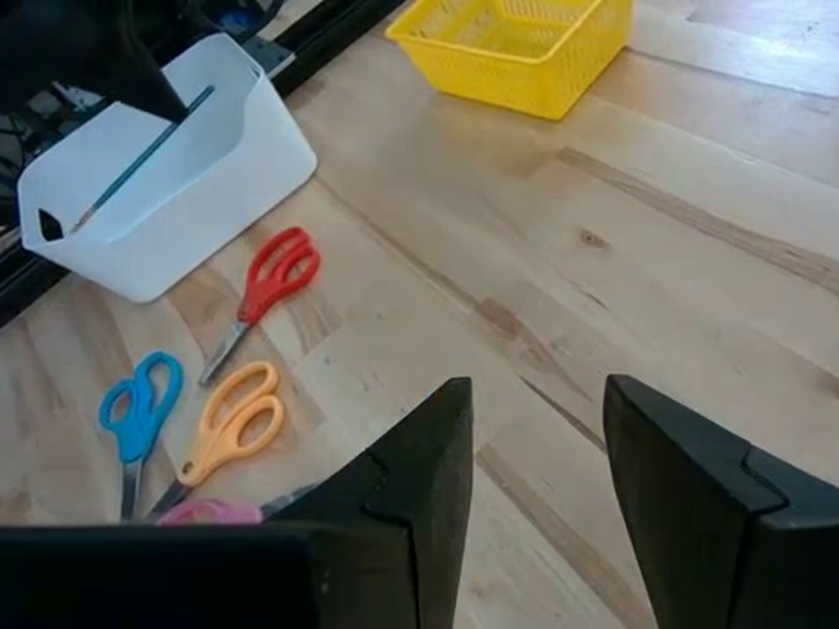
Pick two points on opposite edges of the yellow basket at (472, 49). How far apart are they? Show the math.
True size ≈ 14.5 cm
Edge pixels: (411, 59), (610, 59)
Size in the image = 610 − 411 = 199 px
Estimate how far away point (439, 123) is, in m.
0.426
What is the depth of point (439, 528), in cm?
7.3
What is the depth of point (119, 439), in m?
0.347
